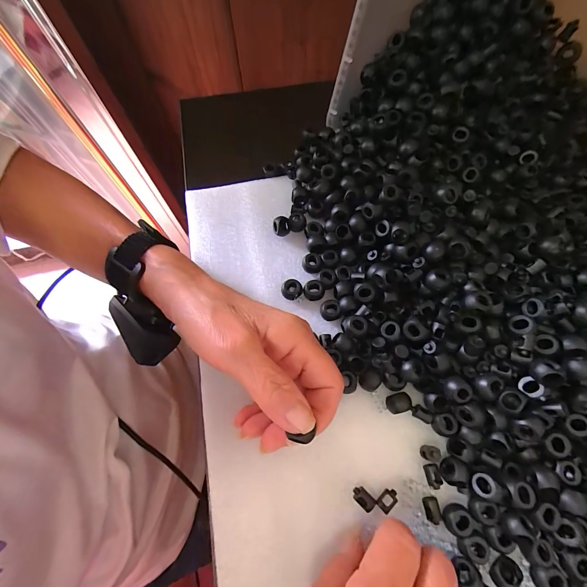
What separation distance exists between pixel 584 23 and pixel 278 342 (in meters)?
0.365

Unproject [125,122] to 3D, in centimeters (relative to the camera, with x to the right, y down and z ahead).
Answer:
(-25.5, -26.0, 44.6)

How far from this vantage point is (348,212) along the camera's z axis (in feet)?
0.828

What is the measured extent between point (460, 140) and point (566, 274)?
0.142 metres

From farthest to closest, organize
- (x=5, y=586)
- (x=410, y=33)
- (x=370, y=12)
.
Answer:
(x=410, y=33), (x=370, y=12), (x=5, y=586)

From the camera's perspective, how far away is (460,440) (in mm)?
202

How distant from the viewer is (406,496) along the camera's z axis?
0.198 m

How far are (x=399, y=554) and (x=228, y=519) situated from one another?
110mm

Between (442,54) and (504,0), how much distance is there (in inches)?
2.37

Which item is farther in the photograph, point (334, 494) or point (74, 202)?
point (74, 202)

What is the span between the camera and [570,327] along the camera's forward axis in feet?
0.667

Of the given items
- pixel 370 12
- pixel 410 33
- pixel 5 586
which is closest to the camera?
pixel 5 586

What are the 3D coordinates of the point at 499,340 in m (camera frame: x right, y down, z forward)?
(0.146, 0.033, 0.209)

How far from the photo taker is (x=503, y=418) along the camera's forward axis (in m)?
0.195

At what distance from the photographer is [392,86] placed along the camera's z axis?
0.870 ft

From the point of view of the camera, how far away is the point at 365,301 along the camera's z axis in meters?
0.226

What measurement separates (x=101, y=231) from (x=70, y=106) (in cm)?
36.7

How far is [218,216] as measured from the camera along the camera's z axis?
28.5cm

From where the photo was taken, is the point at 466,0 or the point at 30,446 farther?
the point at 466,0

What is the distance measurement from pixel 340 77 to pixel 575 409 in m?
0.312

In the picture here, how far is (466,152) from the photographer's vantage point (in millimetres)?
267

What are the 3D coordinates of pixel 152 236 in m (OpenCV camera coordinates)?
(-0.102, -0.041, 0.212)

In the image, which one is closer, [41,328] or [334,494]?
[334,494]
